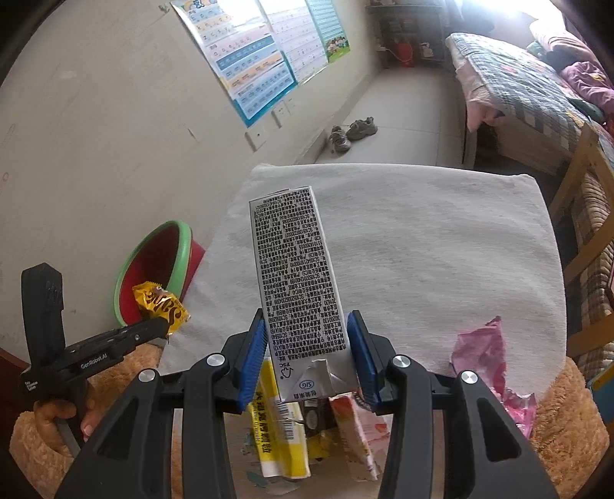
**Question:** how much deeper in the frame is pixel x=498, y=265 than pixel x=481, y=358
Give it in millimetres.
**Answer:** 61 millimetres.

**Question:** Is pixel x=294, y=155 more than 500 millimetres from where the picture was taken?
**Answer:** Yes.

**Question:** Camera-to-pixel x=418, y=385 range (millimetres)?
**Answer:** 62 millimetres.

